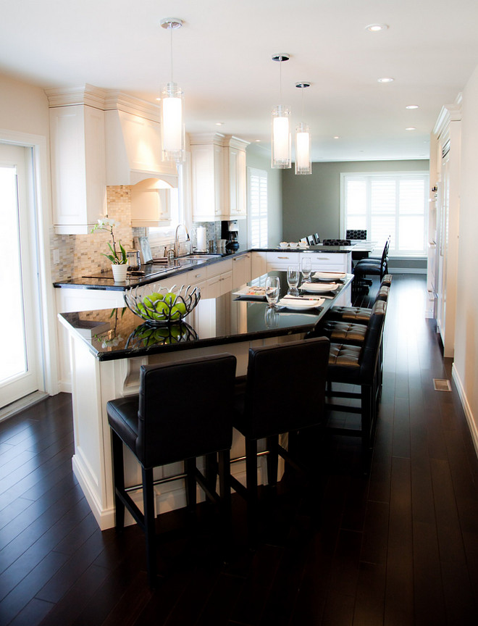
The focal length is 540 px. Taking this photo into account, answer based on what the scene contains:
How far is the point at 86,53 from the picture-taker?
340 centimetres

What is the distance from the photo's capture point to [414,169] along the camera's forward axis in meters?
12.3

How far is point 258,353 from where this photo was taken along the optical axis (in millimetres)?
2186

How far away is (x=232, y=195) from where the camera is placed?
7.39m

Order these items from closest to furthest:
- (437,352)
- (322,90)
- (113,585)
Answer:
1. (113,585)
2. (322,90)
3. (437,352)

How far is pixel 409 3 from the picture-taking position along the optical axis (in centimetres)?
265

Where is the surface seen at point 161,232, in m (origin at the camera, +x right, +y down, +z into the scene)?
(-0.93, -0.97, 6.48)

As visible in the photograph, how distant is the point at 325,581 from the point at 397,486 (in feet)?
3.06

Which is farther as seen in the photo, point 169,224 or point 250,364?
point 169,224

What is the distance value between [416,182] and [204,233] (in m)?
7.30

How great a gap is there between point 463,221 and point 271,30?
2.38 metres

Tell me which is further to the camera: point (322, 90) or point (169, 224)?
point (169, 224)

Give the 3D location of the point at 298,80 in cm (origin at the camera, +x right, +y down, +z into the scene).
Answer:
(46, -180, 416)

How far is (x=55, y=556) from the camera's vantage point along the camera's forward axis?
2381 mm

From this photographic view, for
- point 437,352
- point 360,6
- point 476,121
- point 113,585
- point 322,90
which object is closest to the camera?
point 113,585

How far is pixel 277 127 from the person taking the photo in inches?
141

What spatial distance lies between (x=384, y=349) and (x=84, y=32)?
4207 mm

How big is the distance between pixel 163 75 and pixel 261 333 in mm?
2447

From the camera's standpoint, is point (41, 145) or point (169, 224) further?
point (169, 224)

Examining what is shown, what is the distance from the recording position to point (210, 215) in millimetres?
7000

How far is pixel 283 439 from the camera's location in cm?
303

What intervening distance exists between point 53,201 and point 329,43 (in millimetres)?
2496

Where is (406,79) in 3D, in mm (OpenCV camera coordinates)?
(1302, -1813, 4180)
